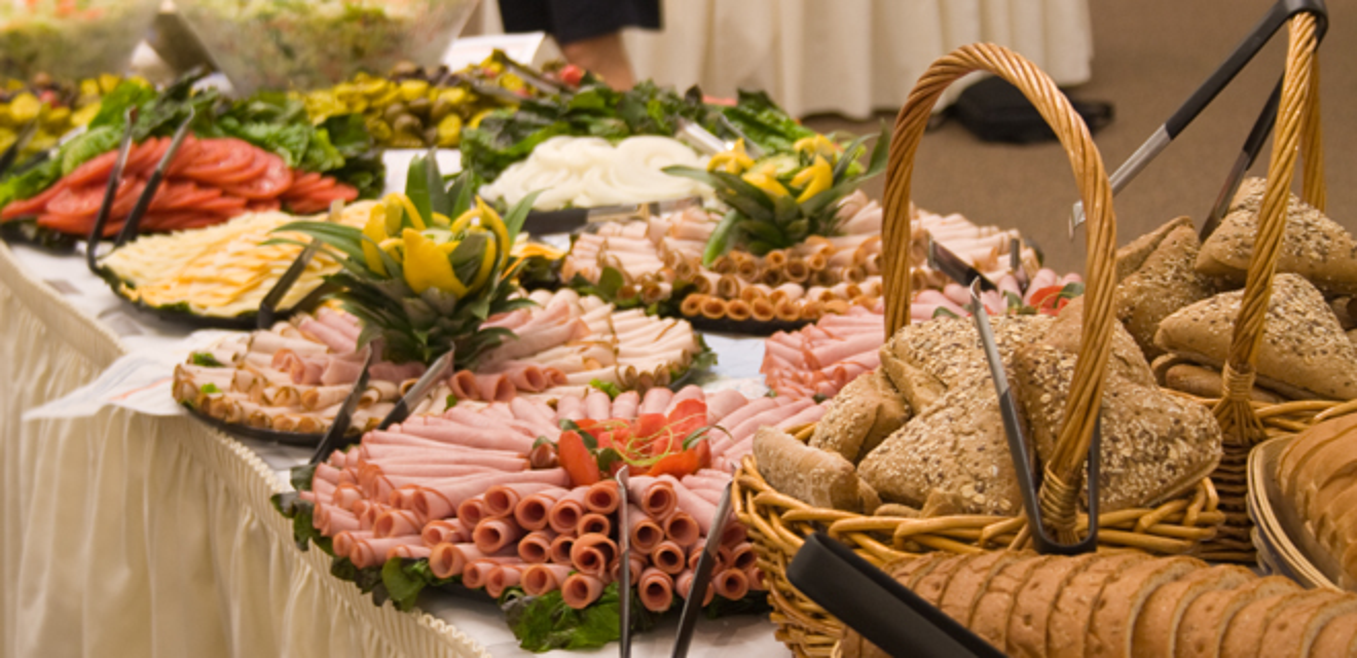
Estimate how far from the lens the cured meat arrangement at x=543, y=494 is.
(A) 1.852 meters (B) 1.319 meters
B
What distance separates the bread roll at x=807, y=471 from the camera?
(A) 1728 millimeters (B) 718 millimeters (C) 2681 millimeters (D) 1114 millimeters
D
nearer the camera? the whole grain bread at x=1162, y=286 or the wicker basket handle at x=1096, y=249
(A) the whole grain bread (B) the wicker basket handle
B
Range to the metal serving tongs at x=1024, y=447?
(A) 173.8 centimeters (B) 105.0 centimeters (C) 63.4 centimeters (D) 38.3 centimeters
B
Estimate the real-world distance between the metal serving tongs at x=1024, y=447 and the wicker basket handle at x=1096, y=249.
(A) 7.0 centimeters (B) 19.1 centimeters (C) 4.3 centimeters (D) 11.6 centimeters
D
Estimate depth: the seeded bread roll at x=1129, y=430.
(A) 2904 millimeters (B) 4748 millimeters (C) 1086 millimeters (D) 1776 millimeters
C
